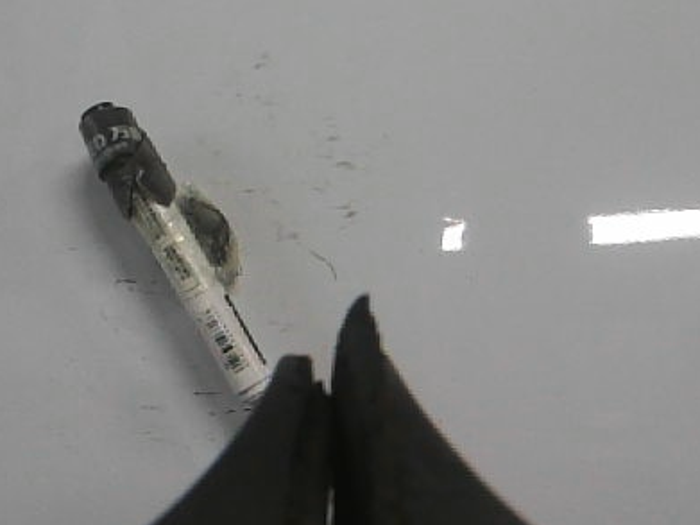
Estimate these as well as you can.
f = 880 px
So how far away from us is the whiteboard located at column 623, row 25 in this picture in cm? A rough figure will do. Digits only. 33
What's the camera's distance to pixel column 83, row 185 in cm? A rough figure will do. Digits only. 33
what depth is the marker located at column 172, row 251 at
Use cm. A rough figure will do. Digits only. 31
